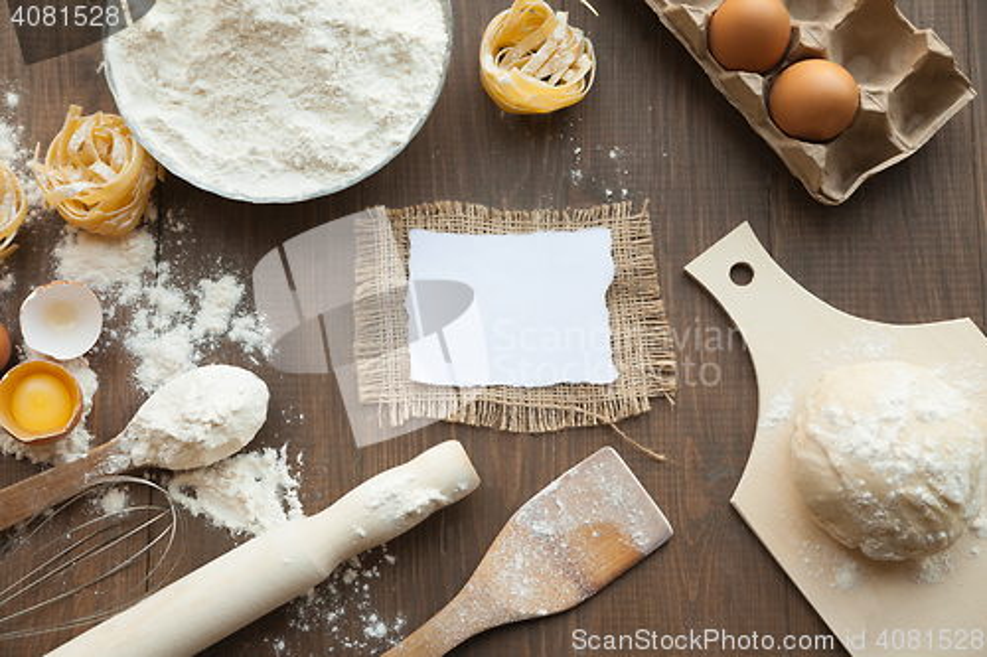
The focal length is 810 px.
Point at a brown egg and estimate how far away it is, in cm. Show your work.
Position in the image: (814, 99)
Endpoints: (772, 111), (857, 89)
Apparent size = sqrt((857 - 772)^2 + (111 - 89)^2) = 88 px
True size: about 4.5 cm
Distance = focal length * true size / apparent size = 810 * 4.5 / 88 = 41.4 cm
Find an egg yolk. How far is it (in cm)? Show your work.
Position in the image: (40, 403)
Endpoints: (10, 401), (72, 407)
Apparent size = sqrt((72 - 10)^2 + (407 - 401)^2) = 62 px
True size: about 3.2 cm
Distance = focal length * true size / apparent size = 810 * 3.2 / 62 = 41.8 cm
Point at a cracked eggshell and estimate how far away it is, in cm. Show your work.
Position in the image: (62, 320)
Endpoints: (20, 326), (101, 312)
Apparent size = sqrt((101 - 20)^2 + (326 - 312)^2) = 82 px
True size: about 4.3 cm
Distance = focal length * true size / apparent size = 810 * 4.3 / 82 = 42.5 cm
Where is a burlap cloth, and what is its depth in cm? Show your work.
Position in the image: (512, 403)
Endpoints: (354, 312), (670, 332)
Apparent size = sqrt((670 - 354)^2 + (332 - 312)^2) = 317 px
True size: about 17.2 cm
Distance = focal length * true size / apparent size = 810 * 17.2 / 317 = 43.9 cm
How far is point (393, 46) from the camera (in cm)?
40.8
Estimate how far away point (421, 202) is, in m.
0.449
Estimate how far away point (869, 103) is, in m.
0.420
